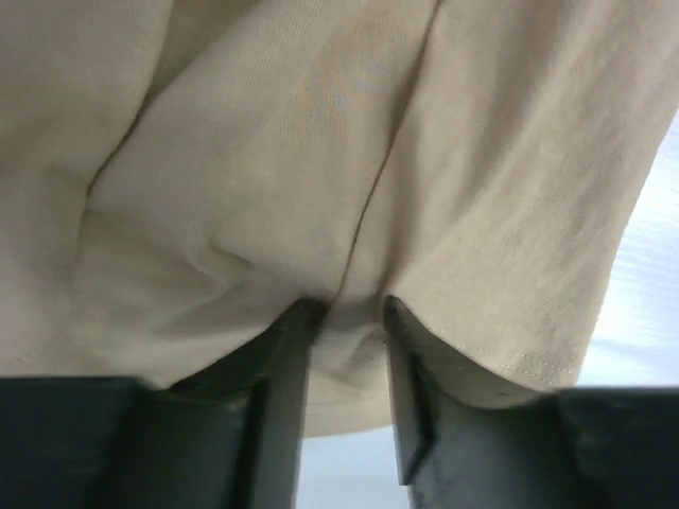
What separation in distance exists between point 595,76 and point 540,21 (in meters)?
0.029

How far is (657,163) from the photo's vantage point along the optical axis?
153 millimetres

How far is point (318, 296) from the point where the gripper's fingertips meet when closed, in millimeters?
13

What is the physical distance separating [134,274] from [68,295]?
2.1 cm

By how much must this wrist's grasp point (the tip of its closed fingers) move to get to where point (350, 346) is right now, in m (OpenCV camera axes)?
(0.001, 0.015, 0.007)

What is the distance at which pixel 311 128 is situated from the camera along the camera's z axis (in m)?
0.121

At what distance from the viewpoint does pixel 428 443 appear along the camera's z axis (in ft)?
0.168

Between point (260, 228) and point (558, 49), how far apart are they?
10.3 centimetres

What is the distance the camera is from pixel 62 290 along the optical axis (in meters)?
0.125

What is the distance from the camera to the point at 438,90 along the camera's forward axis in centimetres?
12.3

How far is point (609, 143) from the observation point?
14.1 cm

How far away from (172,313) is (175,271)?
15 millimetres

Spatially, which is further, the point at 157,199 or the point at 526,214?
the point at 526,214

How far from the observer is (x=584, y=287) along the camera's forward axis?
165mm

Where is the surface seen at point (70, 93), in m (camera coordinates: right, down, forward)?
(-0.069, -0.040, 0.103)

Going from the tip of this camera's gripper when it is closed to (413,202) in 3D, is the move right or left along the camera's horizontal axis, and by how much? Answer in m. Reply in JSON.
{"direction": "right", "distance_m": 0.021}

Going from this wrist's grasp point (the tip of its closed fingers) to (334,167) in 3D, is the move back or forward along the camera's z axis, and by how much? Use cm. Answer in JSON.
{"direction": "back", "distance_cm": 2.2}

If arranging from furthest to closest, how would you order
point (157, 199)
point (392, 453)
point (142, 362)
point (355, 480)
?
point (355, 480) → point (142, 362) → point (157, 199) → point (392, 453)

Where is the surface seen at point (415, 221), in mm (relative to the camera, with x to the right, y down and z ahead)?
(23, -11, 136)

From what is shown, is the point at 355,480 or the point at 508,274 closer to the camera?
the point at 508,274

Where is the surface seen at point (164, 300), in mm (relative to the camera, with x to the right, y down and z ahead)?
(-57, 15, 132)

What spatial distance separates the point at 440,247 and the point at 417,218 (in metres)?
0.016

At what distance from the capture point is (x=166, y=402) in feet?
0.108

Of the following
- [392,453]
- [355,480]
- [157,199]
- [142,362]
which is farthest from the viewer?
[355,480]

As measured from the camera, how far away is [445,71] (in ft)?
0.399

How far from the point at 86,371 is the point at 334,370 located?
8.7cm

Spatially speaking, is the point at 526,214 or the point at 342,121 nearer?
the point at 342,121
